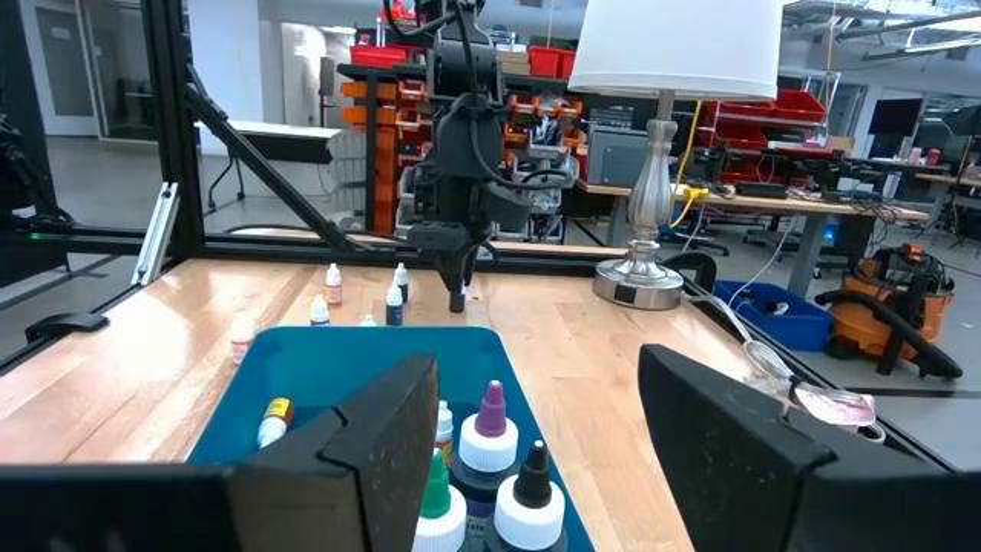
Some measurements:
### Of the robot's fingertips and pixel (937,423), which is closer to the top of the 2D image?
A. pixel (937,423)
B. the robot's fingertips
B

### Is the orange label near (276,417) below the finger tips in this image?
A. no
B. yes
B

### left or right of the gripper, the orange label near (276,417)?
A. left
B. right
A

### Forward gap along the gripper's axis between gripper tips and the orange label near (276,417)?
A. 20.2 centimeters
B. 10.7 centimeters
A

